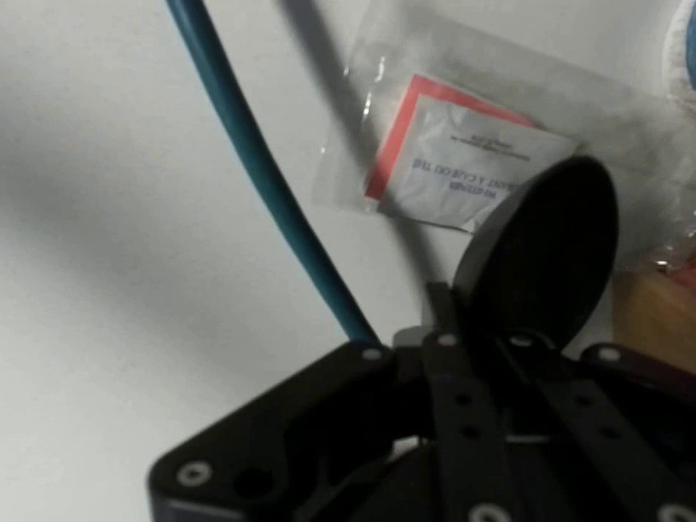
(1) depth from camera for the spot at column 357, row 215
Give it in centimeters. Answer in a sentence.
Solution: The spot at column 357, row 215 has a depth from the camera of 18.6 centimetres.
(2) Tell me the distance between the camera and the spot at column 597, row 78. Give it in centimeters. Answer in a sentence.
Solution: The camera is separated from the spot at column 597, row 78 by 18.0 centimetres.
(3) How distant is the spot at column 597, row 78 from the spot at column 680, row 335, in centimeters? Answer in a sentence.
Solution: A string stretched from the spot at column 680, row 335 to the spot at column 597, row 78 would measure 9.8 centimetres.
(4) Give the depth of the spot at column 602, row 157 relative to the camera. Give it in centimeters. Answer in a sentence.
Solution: The picture puts the spot at column 602, row 157 at a depth of 19.2 centimetres.
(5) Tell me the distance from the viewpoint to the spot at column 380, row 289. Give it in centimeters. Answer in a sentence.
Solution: The spot at column 380, row 289 appears at a camera distance of 20.6 centimetres.
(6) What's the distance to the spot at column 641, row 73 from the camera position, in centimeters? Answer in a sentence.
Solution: The spot at column 641, row 73 appears at a camera distance of 18.2 centimetres.
